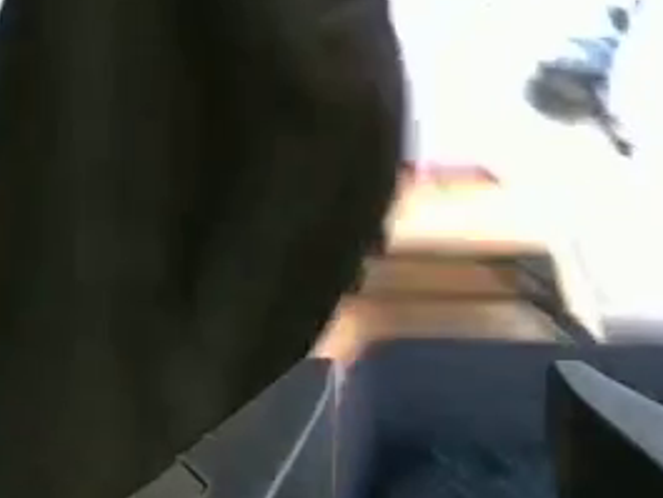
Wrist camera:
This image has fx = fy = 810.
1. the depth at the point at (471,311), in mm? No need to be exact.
Somewhere near 795 millimetres.
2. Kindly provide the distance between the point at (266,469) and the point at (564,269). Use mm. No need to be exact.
~804 millimetres
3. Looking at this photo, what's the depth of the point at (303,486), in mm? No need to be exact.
Close to 80 millimetres.
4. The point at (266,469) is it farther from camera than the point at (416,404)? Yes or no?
no
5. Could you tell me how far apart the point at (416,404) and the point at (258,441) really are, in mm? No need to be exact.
Approximately 391 millimetres.
